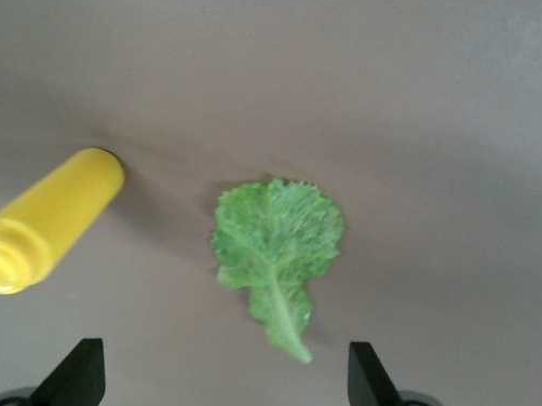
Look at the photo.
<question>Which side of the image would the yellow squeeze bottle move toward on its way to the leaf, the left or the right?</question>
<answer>right</answer>
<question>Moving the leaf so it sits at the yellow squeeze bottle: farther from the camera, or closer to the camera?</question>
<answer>closer</answer>
